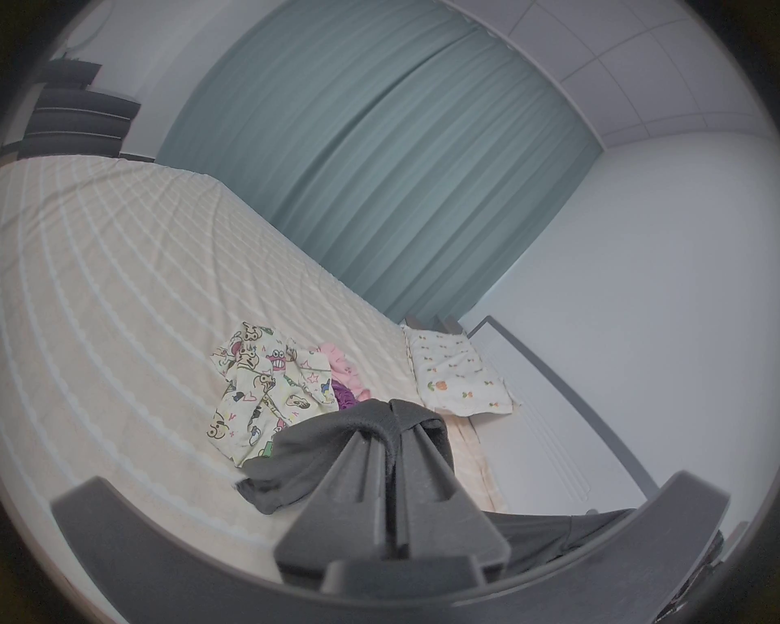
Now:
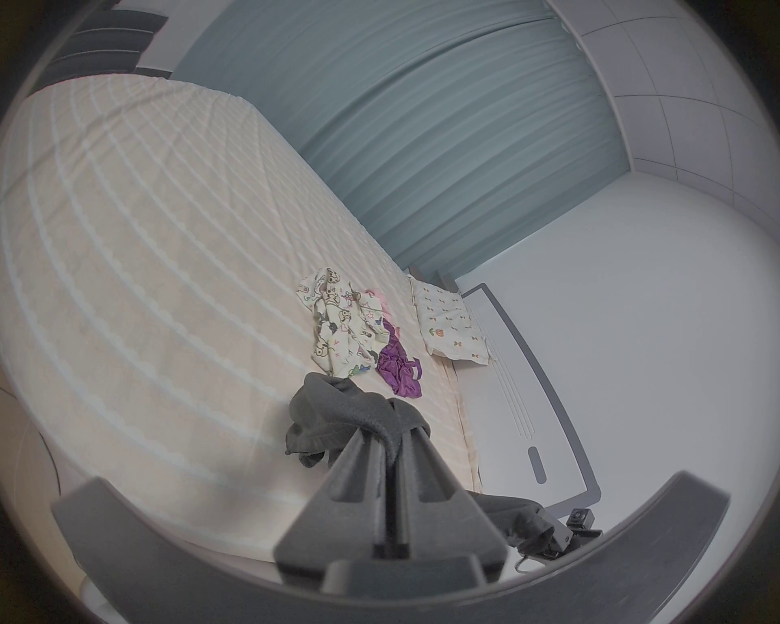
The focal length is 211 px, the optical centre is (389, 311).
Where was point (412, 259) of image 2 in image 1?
[407, 308]
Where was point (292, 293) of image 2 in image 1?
[203, 357]
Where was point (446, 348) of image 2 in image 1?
[452, 403]
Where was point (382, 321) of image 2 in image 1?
[330, 384]
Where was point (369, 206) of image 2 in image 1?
[350, 262]
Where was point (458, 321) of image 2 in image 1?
[465, 366]
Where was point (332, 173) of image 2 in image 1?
[307, 235]
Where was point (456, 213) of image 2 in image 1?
[441, 249]
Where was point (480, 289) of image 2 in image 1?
[487, 323]
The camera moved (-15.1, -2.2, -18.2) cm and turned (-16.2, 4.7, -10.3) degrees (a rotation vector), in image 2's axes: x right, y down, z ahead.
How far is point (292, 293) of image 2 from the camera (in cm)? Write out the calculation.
Match in image 1: (203, 357)
Lens distortion: too large to triangulate
Estimated depth ≈ 47.1 cm
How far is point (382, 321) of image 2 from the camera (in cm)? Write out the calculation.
Match in image 1: (330, 384)
Lens distortion: small
Without the rotation = (330, 384) rotated by (16.2, -4.7, 10.3) degrees = (307, 310)
Disparity in x = 307 - 382 = -75 px
Pixels from centre = 307 - 389 = -82 px
Depth = (focal length × move right - pixels from centre × move ahead) / disparity = (211 × (-15.1) - (-82) × (-18.2)) / (-75) = (-3186.1 - 1492.4) / (-75) = -4678.5 / (-75) = 62.4 cm
